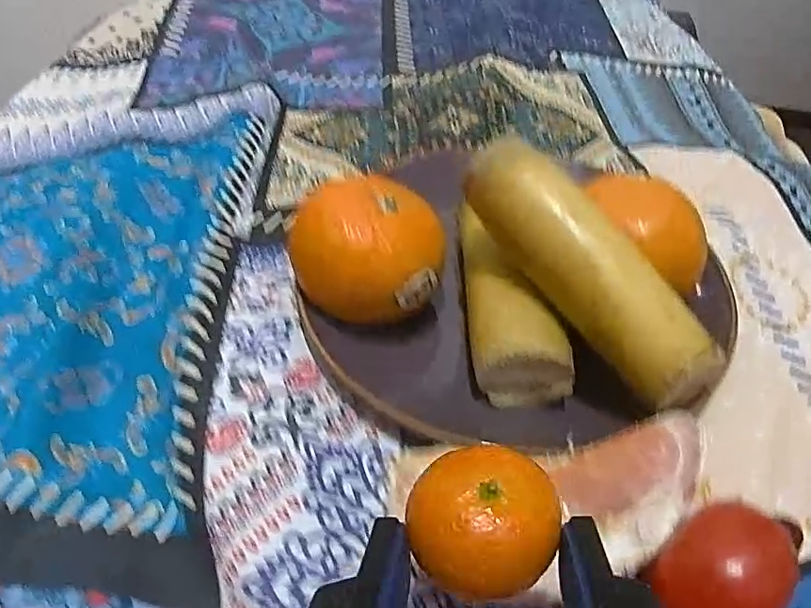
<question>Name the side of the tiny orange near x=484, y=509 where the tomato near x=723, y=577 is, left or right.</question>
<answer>right</answer>
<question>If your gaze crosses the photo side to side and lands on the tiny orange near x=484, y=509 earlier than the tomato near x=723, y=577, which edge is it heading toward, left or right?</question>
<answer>right</answer>
